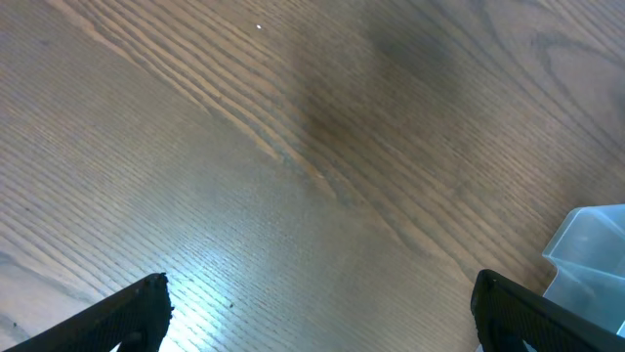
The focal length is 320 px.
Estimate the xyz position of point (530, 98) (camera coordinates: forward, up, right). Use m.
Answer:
(0.317, 0.079, 0.218)

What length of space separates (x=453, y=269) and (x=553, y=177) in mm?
139

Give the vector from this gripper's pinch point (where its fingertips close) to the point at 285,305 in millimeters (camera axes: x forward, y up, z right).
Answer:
(184, -80, -25)

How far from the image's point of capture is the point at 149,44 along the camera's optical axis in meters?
0.281

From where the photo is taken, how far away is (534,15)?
32.4 centimetres

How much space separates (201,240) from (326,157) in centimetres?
13.2

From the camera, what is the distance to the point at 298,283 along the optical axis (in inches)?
11.08

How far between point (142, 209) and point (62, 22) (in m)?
0.178

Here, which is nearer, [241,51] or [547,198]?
[241,51]

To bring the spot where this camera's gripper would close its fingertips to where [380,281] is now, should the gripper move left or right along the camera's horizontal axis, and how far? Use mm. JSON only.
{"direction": "right", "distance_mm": 60}

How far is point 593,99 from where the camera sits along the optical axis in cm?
32.5

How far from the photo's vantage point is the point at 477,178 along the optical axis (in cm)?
30.6

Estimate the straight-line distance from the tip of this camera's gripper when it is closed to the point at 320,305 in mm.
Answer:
204

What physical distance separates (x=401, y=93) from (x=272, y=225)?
173 millimetres

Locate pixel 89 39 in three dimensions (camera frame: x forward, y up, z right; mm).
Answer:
(276, 120, -199)

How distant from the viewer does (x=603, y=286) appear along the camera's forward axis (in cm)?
29.9

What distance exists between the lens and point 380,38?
11.98 inches

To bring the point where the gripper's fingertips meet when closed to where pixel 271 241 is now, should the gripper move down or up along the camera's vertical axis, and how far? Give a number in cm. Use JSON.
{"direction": "down", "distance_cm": 2.3}

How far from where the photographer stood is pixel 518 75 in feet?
1.042

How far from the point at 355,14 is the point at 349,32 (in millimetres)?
20

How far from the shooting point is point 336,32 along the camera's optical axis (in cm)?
30.0

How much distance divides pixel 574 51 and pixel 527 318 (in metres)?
0.380

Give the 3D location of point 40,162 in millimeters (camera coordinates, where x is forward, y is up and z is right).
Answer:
(265, 12, -232)

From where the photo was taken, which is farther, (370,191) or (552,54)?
(552,54)
